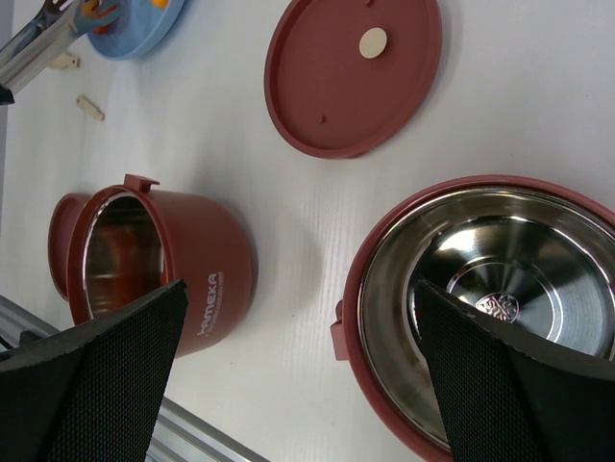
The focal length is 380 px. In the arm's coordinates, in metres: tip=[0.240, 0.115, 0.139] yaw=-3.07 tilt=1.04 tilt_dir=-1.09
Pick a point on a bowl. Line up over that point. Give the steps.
Bowl: at (522, 247)
Going straight down, the gripper lands at: (376, 275)
Error right in the image ≈ 0.071 m
Error up in the image ≈ 0.016 m
Image right, in the arm's axes = (cos(yaw), sin(yaw)) = (cos(-3.07), sin(-3.07)) = (-0.997, -0.072)
Image up, in the arm's axes = (-sin(yaw), cos(yaw)) = (0.072, -0.997)
Move = error right × image right + error up × image up = 0.071 × (-0.997, -0.072) + 0.016 × (0.072, -0.997) = (-0.070, -0.021) m
Goal = tip + move = (0.240, 0.115) + (-0.070, -0.021) = (0.170, 0.094) m
Distance to move = √((-0.070)² + (-0.021)²) = 0.073 m
Lined up already (within 0.02 m)? 0.073 ≥ 0.02, so no
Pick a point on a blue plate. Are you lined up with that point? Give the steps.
Blue plate: at (144, 24)
Going straight down, the gripper lands at: (376, 275)
Error right in the image ≈ -0.294 m
Error up in the image ≈ 0.267 m
Image right, in the arm's axes = (cos(yaw), sin(yaw)) = (cos(-3.07), sin(-3.07)) = (-0.997, -0.072)
Image up, in the arm's axes = (-sin(yaw), cos(yaw)) = (0.072, -0.997)
Move = error right × image right + error up × image up = -0.294 × (-0.997, -0.072) + 0.267 × (0.072, -0.997) = (0.312, -0.245) m
Goal = tip + move = (0.240, 0.115) + (0.312, -0.245) = (0.552, -0.130) m
Distance to move = √(0.312² + (-0.245)²) = 0.397 m
Lined up (within 0.02 m)? 0.397 ≥ 0.02, so no
